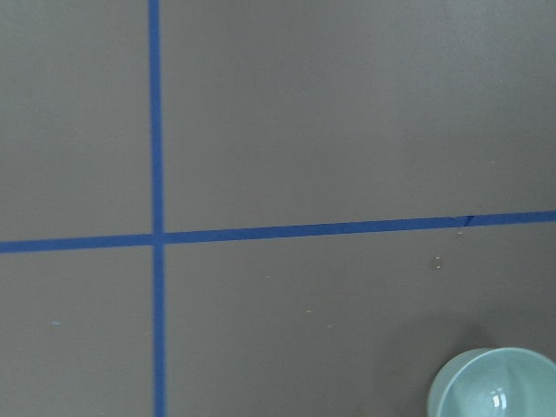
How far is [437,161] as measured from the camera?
1.300 ft

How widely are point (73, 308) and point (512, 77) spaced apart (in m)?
0.463

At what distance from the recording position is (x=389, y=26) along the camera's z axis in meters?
0.406

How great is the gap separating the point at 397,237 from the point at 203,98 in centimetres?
22.1

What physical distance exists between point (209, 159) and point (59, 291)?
0.576 ft

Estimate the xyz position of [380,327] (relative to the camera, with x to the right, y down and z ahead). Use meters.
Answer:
(0.093, 0.108, 0.379)

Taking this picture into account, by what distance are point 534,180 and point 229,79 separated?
0.306 meters

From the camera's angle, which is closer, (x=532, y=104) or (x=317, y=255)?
(x=317, y=255)

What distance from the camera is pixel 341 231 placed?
38.5 centimetres

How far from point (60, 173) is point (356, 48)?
0.974 feet

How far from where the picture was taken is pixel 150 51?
0.389 m

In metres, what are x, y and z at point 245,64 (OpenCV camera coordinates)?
(-0.031, -0.135, 0.394)

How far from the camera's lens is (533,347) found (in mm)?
386

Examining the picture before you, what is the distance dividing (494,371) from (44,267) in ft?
1.343

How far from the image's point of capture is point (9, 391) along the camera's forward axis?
354 mm

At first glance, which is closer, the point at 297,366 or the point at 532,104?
the point at 297,366

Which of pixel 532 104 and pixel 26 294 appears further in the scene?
pixel 532 104

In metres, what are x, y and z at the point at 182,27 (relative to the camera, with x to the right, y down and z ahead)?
(-0.089, -0.170, 0.394)

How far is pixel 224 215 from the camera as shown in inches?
14.95

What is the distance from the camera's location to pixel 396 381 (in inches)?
14.78

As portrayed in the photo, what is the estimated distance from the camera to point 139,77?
0.387m
